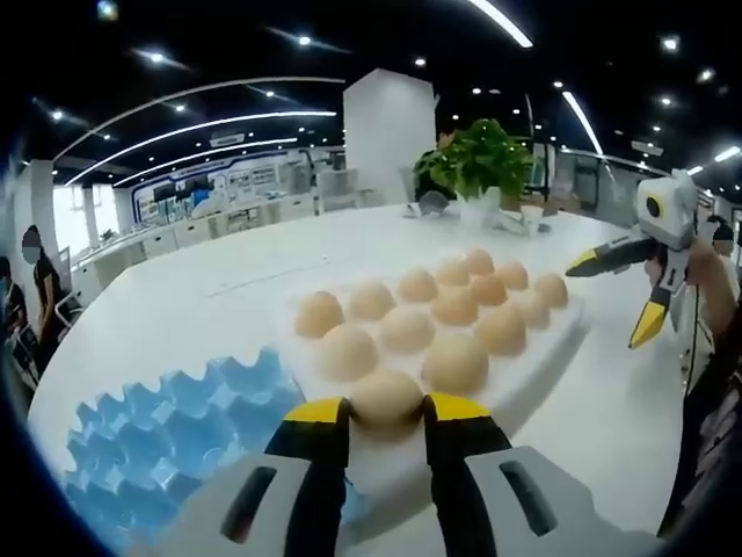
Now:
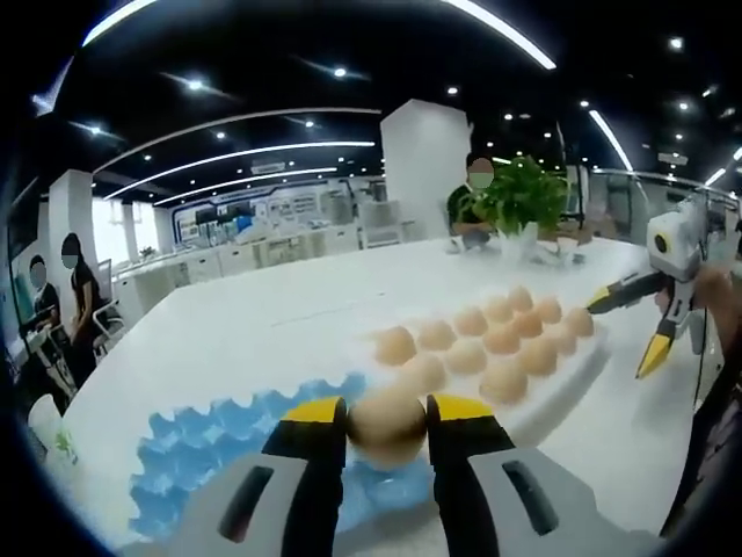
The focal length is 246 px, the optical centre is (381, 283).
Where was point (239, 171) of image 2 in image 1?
[198, 144]
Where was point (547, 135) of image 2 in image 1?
[516, 111]
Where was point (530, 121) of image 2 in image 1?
[499, 96]
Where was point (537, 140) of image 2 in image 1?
[505, 116]
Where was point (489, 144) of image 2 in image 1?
[455, 117]
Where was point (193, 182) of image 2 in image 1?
[152, 159]
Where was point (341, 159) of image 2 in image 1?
[301, 129]
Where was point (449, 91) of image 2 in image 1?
[416, 62]
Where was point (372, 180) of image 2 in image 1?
[333, 150]
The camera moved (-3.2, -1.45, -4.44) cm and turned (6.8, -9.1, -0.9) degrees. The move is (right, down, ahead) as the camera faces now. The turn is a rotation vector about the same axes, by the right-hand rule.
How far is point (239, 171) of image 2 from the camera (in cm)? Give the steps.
In image 1: (198, 144)
Lens distortion: too large to triangulate
Depth: about 431.1 cm
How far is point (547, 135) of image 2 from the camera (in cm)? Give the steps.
In image 1: (516, 111)
Lens distortion: too large to triangulate
Depth: about 341.9 cm
